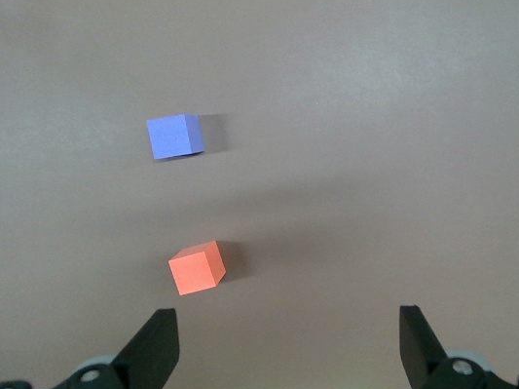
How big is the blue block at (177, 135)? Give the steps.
Actual size ~ 7.7 cm
Endpoints: (150, 139), (201, 132)
Size in the image = sqrt((201 - 150)**2 + (139 - 132)**2) = 51 px
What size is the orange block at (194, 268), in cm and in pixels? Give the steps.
Actual size ~ 7.9 cm
Endpoints: (173, 275), (222, 261)
Size in the image = sqrt((222 - 173)**2 + (275 - 261)**2) = 51 px
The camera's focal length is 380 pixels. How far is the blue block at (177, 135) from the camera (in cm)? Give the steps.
Depth = focal length * actual size / size in the image = 380 * 7.7 / 51 = 57.4 cm
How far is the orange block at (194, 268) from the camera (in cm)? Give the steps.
Depth = focal length * actual size / size in the image = 380 * 7.9 / 51 = 58.9 cm
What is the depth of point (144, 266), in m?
0.66
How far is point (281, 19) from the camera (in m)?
0.59
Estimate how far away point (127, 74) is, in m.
0.61
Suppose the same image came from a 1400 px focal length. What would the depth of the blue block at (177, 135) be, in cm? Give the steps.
Depth = focal length * actual size / size in the image = 1400 * 7.7 / 51 = 211.4 cm
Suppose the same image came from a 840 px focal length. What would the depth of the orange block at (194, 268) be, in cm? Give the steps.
Depth = focal length * actual size / size in the image = 840 * 7.9 / 51 = 130.1 cm
